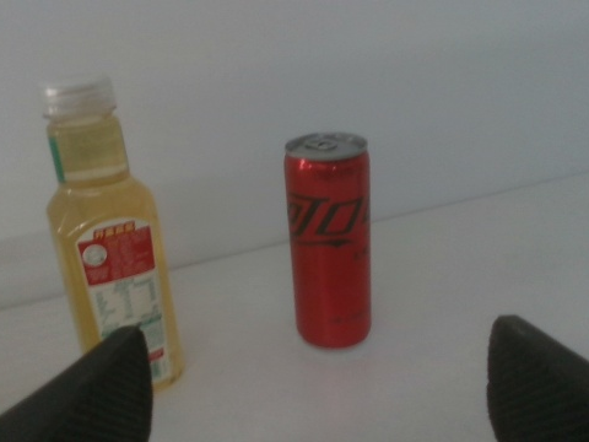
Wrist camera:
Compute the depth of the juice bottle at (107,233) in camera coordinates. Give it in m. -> 0.319 m
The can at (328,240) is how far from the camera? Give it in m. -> 0.358 m
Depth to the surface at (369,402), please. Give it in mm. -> 357 mm
